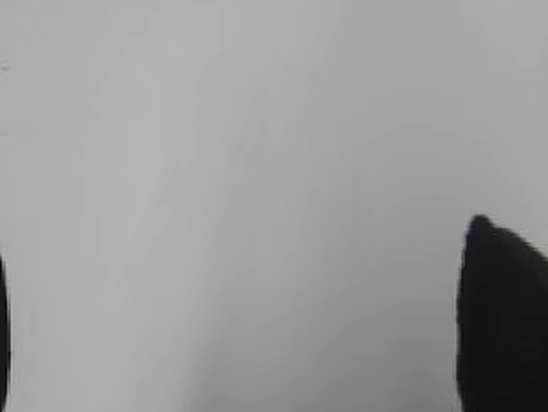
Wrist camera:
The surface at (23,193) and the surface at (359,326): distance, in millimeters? Straight line: 149 mm.
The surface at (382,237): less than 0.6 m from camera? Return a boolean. True
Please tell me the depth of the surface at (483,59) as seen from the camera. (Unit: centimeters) 40.2 cm or so.
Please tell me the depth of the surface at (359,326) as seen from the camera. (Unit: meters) Roughly 0.344 m.
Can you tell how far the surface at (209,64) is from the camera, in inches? About 15.6 in from the camera.
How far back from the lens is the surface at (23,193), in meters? I'd estimate 0.364 m.
